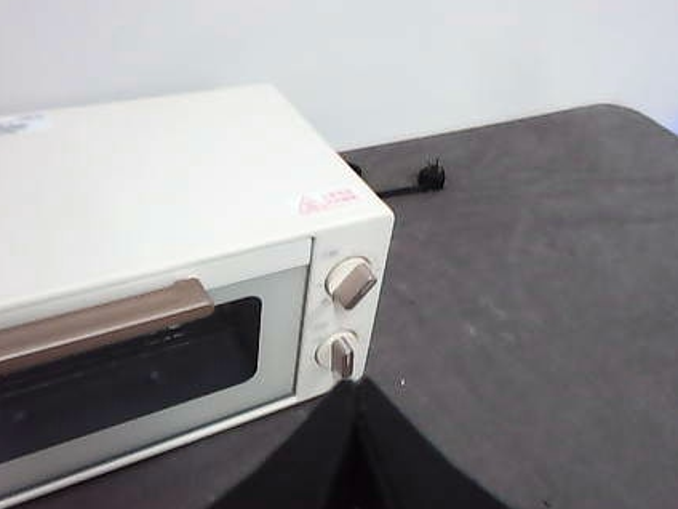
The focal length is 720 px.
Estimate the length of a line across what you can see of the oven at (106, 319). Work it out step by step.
Actual size ≈ 26.7 cm
Endpoints: (79, 108), (126, 465)
Size in the image = √((126 − 79)² + (465 − 108)²) = 360 px
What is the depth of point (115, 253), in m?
0.429
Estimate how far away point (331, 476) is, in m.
0.095
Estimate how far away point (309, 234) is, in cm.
47.2
